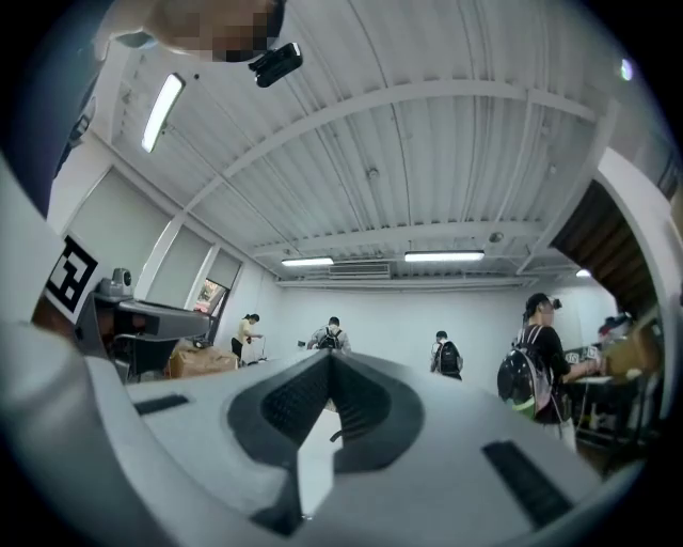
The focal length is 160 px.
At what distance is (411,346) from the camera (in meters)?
2.783

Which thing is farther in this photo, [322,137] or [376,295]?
[376,295]

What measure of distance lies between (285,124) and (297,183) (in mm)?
727

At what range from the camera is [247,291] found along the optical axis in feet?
12.243

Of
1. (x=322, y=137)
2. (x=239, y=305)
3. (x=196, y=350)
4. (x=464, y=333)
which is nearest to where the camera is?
(x=322, y=137)

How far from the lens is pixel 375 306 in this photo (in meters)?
3.444

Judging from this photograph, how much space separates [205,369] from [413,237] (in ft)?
11.102

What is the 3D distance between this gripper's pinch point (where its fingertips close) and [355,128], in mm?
1751

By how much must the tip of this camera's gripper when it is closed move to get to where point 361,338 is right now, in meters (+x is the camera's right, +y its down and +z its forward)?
(0.634, 1.372, 3.150)

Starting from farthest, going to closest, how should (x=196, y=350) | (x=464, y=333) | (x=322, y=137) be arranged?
(x=464, y=333), (x=196, y=350), (x=322, y=137)

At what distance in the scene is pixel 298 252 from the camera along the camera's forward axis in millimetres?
2986

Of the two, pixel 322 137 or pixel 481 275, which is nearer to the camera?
pixel 322 137

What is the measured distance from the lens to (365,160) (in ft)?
4.797

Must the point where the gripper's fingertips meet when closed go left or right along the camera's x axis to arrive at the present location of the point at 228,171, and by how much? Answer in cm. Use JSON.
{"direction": "left", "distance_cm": 123.3}

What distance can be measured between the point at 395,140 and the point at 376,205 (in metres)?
0.852

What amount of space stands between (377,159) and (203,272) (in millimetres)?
3663

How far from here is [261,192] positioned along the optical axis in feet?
6.775

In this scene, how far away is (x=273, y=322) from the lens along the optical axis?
432.7 centimetres

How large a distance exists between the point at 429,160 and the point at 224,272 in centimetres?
419.6

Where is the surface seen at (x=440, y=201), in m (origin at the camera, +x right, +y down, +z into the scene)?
(1.322, -0.852, 1.658)

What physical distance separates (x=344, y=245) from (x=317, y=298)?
204.5 cm

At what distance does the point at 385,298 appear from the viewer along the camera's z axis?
342.1cm

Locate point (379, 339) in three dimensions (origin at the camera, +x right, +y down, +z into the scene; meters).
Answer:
(0.977, 1.396, 3.094)

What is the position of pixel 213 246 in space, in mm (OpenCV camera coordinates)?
(-2592, -552, 3074)

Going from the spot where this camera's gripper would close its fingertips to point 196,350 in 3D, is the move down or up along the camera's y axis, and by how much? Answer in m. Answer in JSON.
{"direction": "down", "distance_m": 1.202}

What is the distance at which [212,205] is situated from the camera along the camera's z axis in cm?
240.0

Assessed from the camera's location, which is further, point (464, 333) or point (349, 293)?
point (349, 293)
